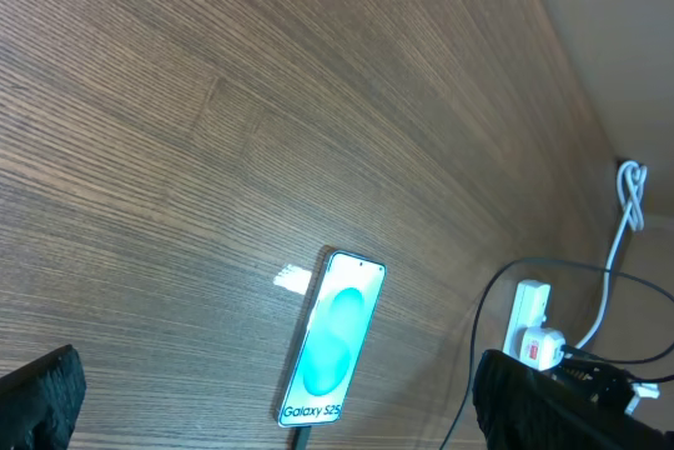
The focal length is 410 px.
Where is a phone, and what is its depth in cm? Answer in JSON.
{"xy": [352, 276], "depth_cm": 33.1}
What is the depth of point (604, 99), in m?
0.56
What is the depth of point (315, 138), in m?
0.29
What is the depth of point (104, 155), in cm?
21.2
